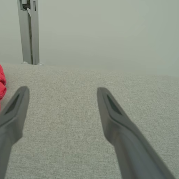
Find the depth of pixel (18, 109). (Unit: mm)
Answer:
roughly 85 millimetres
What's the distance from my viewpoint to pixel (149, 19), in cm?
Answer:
roughly 69.7 centimetres
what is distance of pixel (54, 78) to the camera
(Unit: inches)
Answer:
roughly 15.2 inches
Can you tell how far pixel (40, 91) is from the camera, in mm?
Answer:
roughly 332 millimetres
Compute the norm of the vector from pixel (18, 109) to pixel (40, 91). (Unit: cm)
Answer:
roughly 25.4 centimetres
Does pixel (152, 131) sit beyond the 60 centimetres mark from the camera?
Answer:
no
